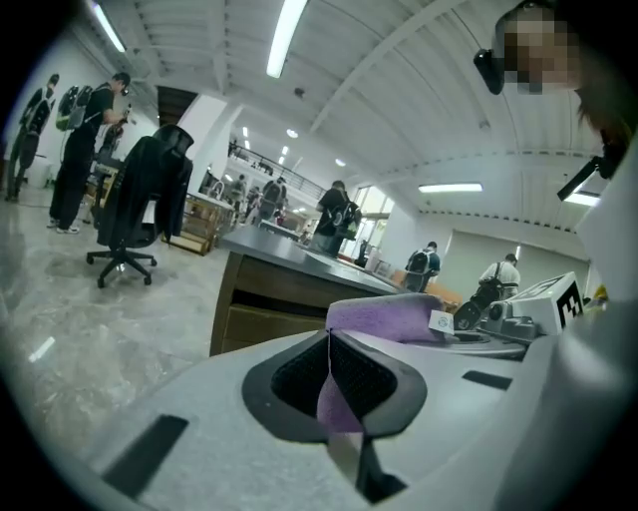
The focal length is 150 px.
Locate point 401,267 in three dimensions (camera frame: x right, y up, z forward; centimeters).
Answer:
(232.3, -34.9, 437.4)

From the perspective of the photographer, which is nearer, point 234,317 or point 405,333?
point 405,333

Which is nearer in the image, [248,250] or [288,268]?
[248,250]

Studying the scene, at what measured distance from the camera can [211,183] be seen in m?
2.681

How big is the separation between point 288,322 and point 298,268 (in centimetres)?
10.2

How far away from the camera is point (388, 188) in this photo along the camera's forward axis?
3548 mm

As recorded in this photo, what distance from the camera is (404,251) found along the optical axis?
442.7 cm

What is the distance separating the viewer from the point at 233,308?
20.4cm

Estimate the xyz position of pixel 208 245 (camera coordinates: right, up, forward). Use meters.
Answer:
(-1.840, 0.184, 2.027)

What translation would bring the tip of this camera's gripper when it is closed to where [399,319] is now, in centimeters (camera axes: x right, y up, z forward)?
(5.2, 0.2, 0.1)

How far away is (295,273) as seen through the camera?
23.6 centimetres

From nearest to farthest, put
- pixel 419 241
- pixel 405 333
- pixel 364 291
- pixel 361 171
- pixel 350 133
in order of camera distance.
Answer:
pixel 405 333 < pixel 364 291 < pixel 350 133 < pixel 361 171 < pixel 419 241

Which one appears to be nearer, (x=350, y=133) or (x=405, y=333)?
(x=405, y=333)

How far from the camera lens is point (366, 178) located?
3352 mm

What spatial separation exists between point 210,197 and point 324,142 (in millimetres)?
2484

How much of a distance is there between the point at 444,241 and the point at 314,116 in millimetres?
4246

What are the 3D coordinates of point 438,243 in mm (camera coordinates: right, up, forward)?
(3108, 379, 3621)

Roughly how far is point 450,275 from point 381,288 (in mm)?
4239

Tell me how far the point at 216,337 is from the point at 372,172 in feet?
12.905

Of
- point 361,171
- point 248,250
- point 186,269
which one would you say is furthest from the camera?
point 361,171

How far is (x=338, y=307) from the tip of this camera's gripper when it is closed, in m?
0.024

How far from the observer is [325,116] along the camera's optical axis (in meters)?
1.940

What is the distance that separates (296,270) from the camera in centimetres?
23.5

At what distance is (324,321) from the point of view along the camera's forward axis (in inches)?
11.19

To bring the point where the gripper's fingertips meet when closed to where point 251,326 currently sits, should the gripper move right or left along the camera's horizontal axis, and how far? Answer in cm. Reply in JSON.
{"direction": "left", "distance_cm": 13.1}

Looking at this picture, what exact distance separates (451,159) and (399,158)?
3.247 ft

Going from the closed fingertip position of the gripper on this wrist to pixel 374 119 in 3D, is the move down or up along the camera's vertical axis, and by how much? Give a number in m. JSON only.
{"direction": "up", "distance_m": 2.228}
